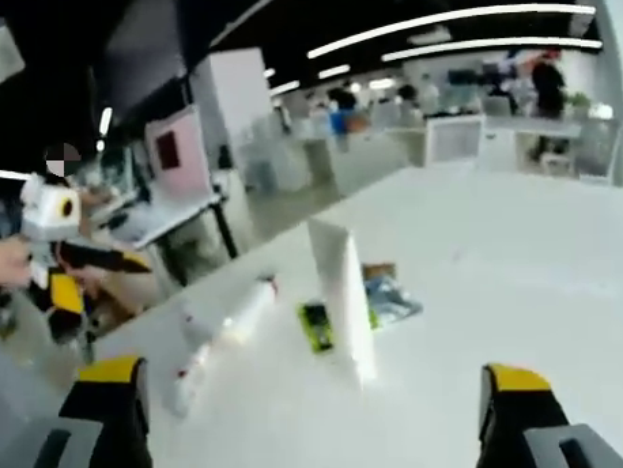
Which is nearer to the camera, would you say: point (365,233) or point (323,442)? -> Point (323,442).
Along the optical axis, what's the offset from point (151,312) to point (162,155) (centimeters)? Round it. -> 29 centimeters.
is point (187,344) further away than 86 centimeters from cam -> No.
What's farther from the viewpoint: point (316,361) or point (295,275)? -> Point (295,275).
